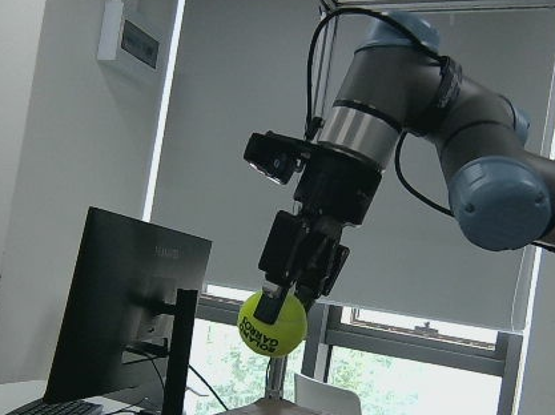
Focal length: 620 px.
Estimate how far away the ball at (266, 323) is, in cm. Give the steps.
Real span ≈ 7.0 cm
Endpoints: (237, 321), (306, 327)
Apparent span = sqrt((306 - 237)^2 + (327 - 321)^2) = 69 px
Depth = focal length * real span / apparent span = 620 * 7.0 / 69 = 62.9 cm
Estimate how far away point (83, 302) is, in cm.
96.4
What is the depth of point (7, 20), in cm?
211.7
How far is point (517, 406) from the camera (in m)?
2.213
